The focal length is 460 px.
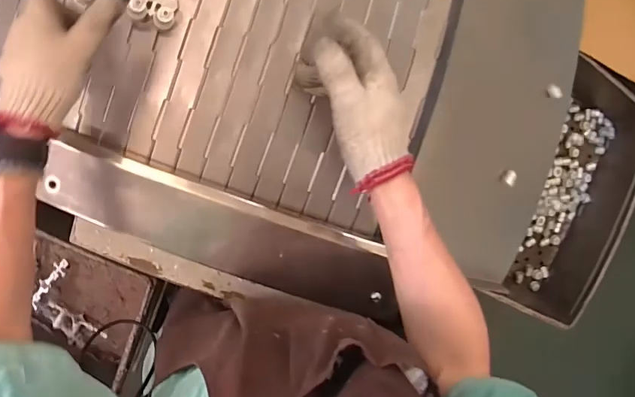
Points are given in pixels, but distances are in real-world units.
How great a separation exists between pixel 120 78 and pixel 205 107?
0.356 ft

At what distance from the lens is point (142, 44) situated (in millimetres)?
479

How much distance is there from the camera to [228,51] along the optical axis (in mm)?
488

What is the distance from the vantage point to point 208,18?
47.8 centimetres

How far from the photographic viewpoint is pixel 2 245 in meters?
0.32

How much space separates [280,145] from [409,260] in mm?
197

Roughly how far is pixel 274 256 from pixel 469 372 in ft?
0.83

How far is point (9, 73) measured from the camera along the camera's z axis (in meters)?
0.32

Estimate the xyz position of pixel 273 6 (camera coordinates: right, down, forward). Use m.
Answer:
(-0.042, -0.212, 0.483)

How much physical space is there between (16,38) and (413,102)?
1.410ft

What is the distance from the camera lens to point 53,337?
82.6 centimetres

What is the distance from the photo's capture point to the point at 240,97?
0.50m

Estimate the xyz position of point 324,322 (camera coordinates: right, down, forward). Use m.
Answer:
(0.011, 0.102, 0.376)

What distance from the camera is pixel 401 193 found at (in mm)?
434

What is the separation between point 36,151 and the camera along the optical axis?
1.109 feet

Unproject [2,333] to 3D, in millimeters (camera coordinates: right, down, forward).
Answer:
(-242, 124, 302)

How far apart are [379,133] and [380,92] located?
3.9cm
